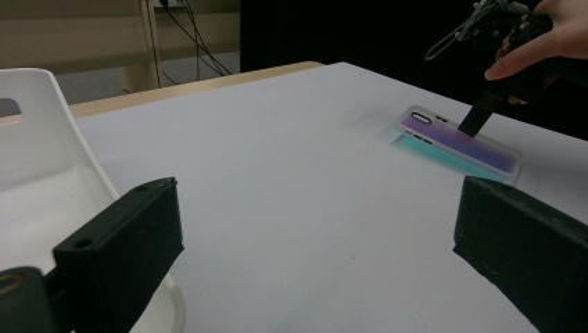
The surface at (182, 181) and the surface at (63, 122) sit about 10.7 cm from each other.
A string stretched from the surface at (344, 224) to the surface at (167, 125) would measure 25.8 cm.
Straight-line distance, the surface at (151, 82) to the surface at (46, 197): 166.8 cm.
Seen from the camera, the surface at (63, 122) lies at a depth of 24.8 cm.
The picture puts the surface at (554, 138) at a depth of 46.2 cm.
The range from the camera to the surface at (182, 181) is 29.4 cm.
